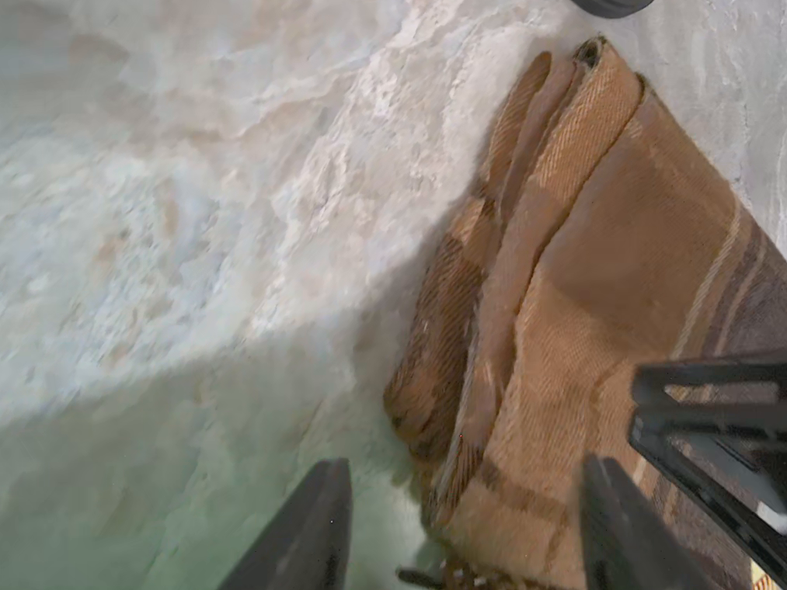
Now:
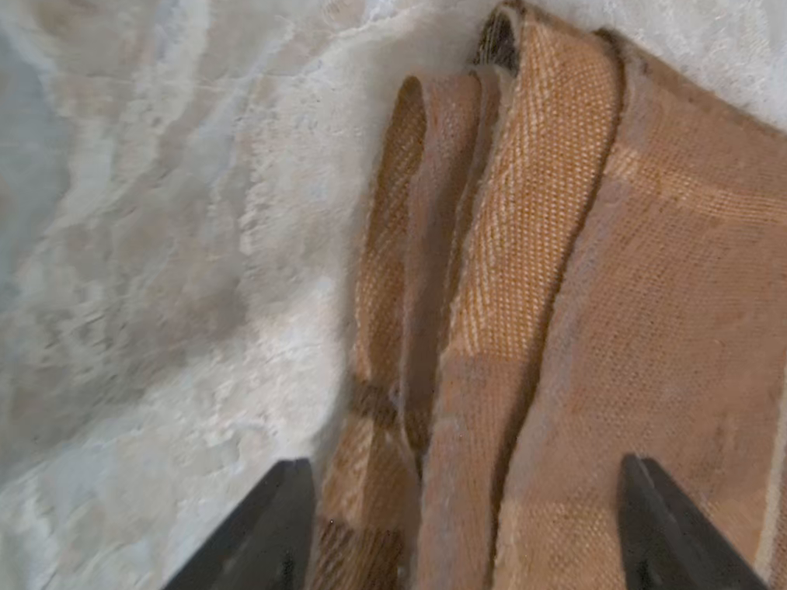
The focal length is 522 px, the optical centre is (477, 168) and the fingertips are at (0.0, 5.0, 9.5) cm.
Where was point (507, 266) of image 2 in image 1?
[568, 154]
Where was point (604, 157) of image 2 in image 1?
[625, 122]
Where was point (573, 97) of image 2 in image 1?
[619, 87]
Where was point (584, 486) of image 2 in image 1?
[573, 291]
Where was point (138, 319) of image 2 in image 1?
[404, 101]
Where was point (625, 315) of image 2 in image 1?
[616, 207]
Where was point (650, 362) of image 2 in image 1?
[623, 240]
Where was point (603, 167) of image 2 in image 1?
[624, 126]
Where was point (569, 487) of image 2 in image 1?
[566, 285]
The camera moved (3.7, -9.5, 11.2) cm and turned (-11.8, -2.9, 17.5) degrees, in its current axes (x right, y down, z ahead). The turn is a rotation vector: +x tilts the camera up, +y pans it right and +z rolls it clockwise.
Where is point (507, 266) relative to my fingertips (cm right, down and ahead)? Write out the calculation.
Match in image 1: (568, 154)
Lens distortion: small
With the camera's turn undone = (568, 154) rotated by (11.8, 2.9, -17.5) degrees = (573, 13)
Parallax in y = 13 - 266 = -253 px
Pixels from centre = 13 - 168 = -155 px
Depth = (focal length * move down - pixels from centre * move ahead) / parallax = (522 * (-9.5) - (-155) * 11.2) / (-253) = (-4959 - (-1736)) / (-253) = -3223 / (-253) = 12.7 cm
Right of the camera: about 0.7 cm
Down from the camera: about 2.2 cm
Offset = (right, down, depth) - fingertips = (0.7, 2.2, 12.7) - (0.0, 5.0, 9.5) = (0.7, -2.8, 3.2) cm
Between the fingers? no
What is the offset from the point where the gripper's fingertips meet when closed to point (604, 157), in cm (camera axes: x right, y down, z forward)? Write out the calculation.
Match in image 1: (625, 122)
Lens distortion: small
With the camera's turn undone = (625, 122) rotated by (11.8, 2.9, -17.5) degrees = (623, -40)
Parallax in y = -40 - 157 = -197 px
Pixels from centre = -40 - 168 = -208 px
Depth = (focal length * move down - pixels from centre * move ahead) / parallax = (522 * (-9.5) - (-208) * 11.2) / (-197) = (-4959 - (-2329.6)) / (-197) = -2629.4 / (-197) = 13.3 cm
Right of the camera = (x - centre x) * depth / focal length = (604 - 477) * 13.3 / 522 = 3.2 cm
Down from the camera = (y - centre y) * depth / focal length = (157 - 168) * 13.3 / 522 = -0.3 cm
Offset = (right, down, depth) - fingertips = (3.2, -0.3, 13.3) - (0.0, 5.0, 9.5) = (3.2, -5.3, 3.8) cm
Between the fingers? no
